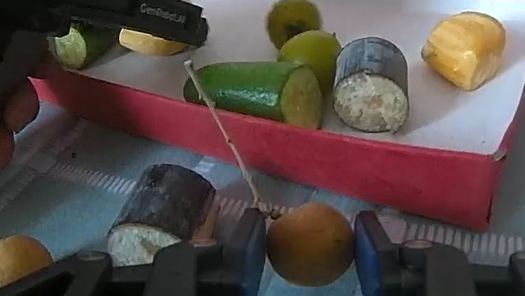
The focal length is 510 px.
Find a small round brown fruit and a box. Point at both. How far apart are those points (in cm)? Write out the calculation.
Small round brown fruit: pixel (311, 244), depth ≈ 12.4 cm
Box: pixel (394, 173), depth ≈ 17.9 cm
Offset in the image plane ≈ 3.1 cm
Depth offset = 17.9 − 12.4 = 5.5 cm
Straight-line distance = √(offset in the image plane² + depth offset²) = √(3.1² + 5.5²) = 6.3 cm
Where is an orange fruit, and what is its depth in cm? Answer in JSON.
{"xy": [14, 263], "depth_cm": 15.6}
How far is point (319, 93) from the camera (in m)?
0.239
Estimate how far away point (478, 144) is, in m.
0.217
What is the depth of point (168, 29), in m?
0.243
